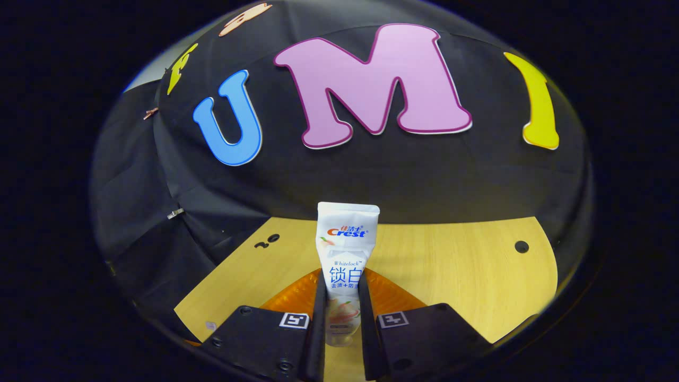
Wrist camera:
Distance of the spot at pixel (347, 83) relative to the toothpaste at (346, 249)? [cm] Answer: 32.3 cm
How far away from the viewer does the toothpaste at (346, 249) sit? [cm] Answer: 11.8 cm
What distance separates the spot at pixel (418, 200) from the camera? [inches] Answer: 16.9 in
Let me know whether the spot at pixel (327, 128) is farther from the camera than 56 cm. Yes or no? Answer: no
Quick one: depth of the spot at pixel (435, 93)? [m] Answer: 0.227 m
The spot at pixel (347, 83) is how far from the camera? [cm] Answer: 26.1 cm
